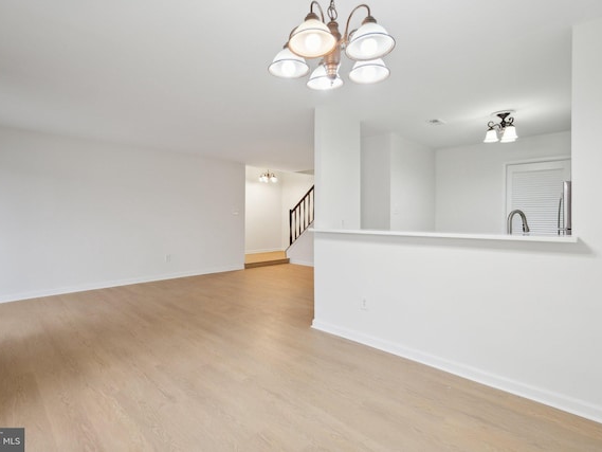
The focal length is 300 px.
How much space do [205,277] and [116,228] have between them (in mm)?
1873

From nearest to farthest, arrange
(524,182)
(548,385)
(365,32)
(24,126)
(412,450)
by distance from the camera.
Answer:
(365,32) → (412,450) → (548,385) → (24,126) → (524,182)

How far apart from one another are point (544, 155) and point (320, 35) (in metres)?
5.01

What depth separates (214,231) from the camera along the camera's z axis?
6.67m

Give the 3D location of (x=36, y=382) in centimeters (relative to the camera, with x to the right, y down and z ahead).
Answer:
(-197, 117, 217)

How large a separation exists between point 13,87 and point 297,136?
3300 millimetres

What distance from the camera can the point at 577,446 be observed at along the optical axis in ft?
5.49

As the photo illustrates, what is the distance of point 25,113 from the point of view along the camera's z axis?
3.58 metres

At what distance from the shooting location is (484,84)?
114 inches

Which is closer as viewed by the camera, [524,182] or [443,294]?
[443,294]

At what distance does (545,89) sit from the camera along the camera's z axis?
307 cm

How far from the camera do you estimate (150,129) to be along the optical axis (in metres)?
4.30

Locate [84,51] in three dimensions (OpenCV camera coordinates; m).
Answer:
(-1.65, -1.33, 2.22)

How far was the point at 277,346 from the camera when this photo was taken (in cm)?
286

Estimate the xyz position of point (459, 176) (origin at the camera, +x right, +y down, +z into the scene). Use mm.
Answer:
(2827, -890, 5497)

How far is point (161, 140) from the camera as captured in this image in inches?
194

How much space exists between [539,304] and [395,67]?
81.7 inches

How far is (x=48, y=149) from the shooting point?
4.51 m

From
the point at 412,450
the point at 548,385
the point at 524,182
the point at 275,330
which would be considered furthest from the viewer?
the point at 524,182

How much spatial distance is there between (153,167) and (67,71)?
3.23 m

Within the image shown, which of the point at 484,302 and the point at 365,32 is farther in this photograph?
the point at 484,302

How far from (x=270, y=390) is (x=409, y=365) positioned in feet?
3.94

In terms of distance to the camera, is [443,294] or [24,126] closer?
[443,294]
